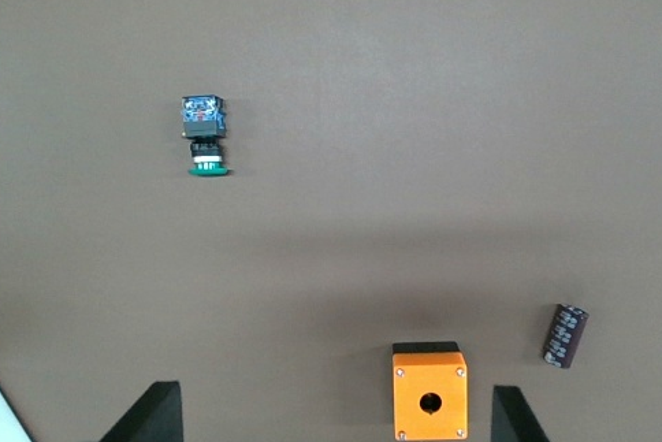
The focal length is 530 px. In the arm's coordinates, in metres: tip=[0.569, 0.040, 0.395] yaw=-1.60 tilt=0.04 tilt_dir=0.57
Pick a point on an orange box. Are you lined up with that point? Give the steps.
Orange box: at (428, 393)
Going straight down, the gripper lands at: (371, 230)
Gap right in the image ≈ 0.057 m
Gap up in the image ≈ -0.156 m
Image right, in the arm's axes = (cos(yaw), sin(yaw)) = (cos(-1.60), sin(-1.60)) = (-0.029, -1.000)
Image up, in the arm's axes = (-sin(yaw), cos(yaw)) = (1.000, -0.029)
Move = gap right · image right + gap up · image up = 0.057 · (-0.029, -1.000) + (-0.156) · (1.000, -0.029) = (-0.158, -0.052) m
Target = tip + move = (0.569, 0.040) + (-0.158, -0.052) = (0.411, -0.012) m
Length of the move = √((-0.158)² + (-0.052)²) = 0.166 m
Lined up (within 0.02 m)? 0.166 ≥ 0.02, so no
